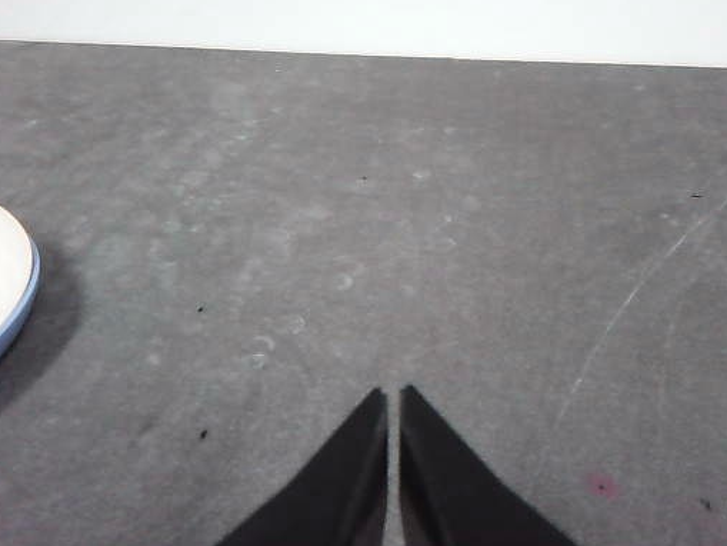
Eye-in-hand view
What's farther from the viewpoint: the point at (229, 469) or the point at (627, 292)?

Farther: the point at (627, 292)

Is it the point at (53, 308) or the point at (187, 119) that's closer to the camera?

I'd say the point at (53, 308).

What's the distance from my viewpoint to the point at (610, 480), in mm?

I'd say 247 mm.

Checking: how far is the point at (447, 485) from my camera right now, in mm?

That's 86 mm.

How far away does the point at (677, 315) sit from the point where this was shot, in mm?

327 mm.

